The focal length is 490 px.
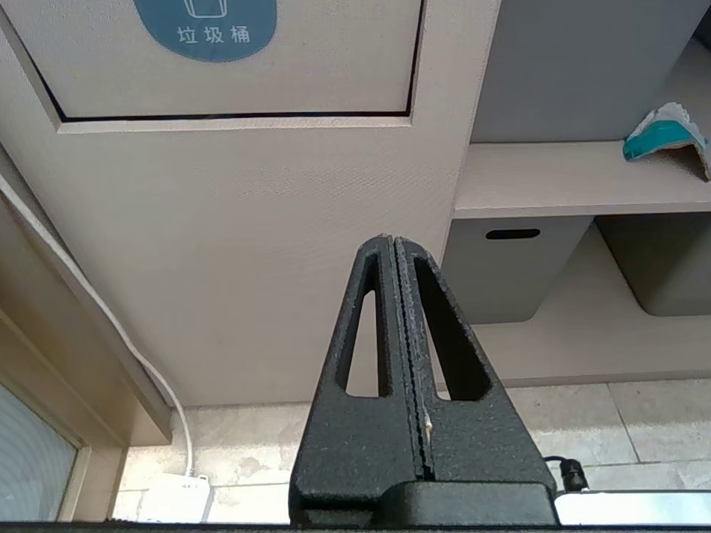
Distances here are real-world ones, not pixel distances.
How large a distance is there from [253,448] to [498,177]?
23.20 inches

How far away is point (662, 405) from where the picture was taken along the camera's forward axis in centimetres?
88.1

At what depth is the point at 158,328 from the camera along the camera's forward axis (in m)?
0.582

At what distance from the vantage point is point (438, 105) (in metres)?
0.408

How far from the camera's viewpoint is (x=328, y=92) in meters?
0.396

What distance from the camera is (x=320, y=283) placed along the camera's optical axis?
566 mm

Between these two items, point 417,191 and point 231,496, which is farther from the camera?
point 231,496

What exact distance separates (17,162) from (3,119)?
1.53 inches

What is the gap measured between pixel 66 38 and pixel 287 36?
152 millimetres

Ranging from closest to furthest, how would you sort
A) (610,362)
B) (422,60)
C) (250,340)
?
(422,60) < (250,340) < (610,362)

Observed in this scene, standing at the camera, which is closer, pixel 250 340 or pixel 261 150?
pixel 261 150

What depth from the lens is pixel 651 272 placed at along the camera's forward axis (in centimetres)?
91.5

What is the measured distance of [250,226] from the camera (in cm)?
47.7

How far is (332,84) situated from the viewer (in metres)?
0.391

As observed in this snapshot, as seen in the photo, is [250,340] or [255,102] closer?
[255,102]

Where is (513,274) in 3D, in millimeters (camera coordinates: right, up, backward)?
(261, -14, -803)

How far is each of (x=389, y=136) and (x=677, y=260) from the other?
0.686 m

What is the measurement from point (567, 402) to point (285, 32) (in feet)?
2.646

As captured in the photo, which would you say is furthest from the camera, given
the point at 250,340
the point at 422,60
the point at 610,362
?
the point at 610,362

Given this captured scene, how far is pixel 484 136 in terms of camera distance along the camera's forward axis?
0.592 m

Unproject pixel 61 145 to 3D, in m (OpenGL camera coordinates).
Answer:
(-0.231, 0.095, -0.377)

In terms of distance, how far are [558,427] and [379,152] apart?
66.2cm

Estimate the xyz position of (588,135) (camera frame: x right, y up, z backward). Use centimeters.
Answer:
(28.7, 16.2, -60.0)
